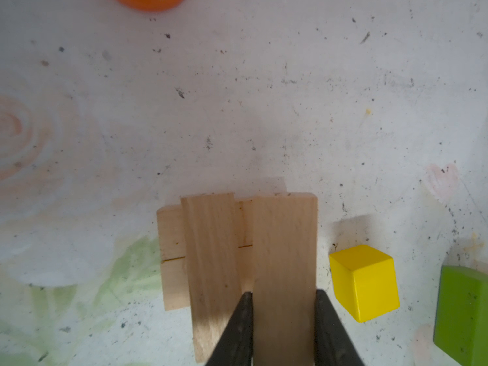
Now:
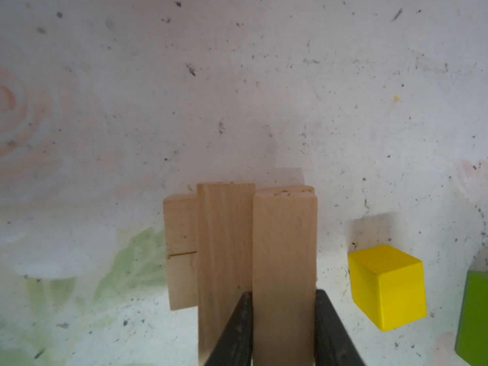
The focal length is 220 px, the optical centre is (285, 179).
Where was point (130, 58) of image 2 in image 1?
[125, 85]
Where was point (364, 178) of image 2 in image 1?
[341, 184]
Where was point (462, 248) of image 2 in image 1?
[435, 245]
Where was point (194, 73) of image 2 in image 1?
[183, 96]
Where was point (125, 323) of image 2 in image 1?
[123, 325]
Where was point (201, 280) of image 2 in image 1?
[191, 281]
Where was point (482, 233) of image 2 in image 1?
[453, 231]
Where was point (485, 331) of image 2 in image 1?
[457, 320]
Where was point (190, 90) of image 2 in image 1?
[180, 111]
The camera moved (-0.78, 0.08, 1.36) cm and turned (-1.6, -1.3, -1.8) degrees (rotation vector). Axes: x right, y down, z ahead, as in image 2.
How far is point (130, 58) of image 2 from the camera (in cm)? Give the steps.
Same point in image 1: (125, 85)
Lens distortion: small, but non-square pixels can throw off triangulation
Depth: about 10.8 cm
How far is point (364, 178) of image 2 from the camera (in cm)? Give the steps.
Same point in image 1: (341, 184)
Lens distortion: small
With the camera's turn undone = (341, 184) rotated by (1.6, 1.3, 1.8) degrees = (346, 180)
Disparity in x = 346 - 364 = -18 px
Pixels from centre = 346 - 285 = 61 px
Depth = (focal length * move right - pixels from centre * move ahead) / disparity = (220 * (-0.78) - 61 * 1.36) / (-18) = (-171.6 - 82.96) / (-18) = -254.56 / (-18) = 14.1 cm
